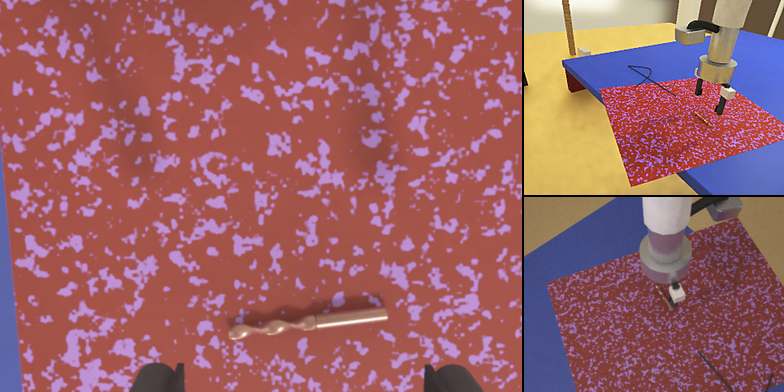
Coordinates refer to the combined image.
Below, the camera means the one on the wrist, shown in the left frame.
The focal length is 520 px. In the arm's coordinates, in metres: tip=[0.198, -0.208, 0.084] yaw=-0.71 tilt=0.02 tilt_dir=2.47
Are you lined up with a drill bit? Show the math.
Drill bit: at (313, 322)
Going straight down, the gripper lands at: (297, 314)
Error right in the image: about 0.007 m
Error up in the image: about -0.002 m
Image right, in the arm's axes = (cos(yaw), sin(yaw)) = (cos(-0.71), sin(-0.71)) = (0.758, -0.652)
Image up, in the arm's axes = (-sin(yaw), cos(yaw)) = (0.652, 0.758)
Move = error right * image right + error up * image up = 0.007 * (0.758, -0.652) + (-0.002) * (0.652, 0.758) = (0.004, -0.006) m
New position = tip + move = (0.198, -0.208) + (0.004, -0.006) = (0.202, -0.214) m
Distance to move = sqrt(0.004^2 + (-0.006)^2) = 0.007 m
Lined up (within 0.02 m)? 0.007 < 0.02, so yes
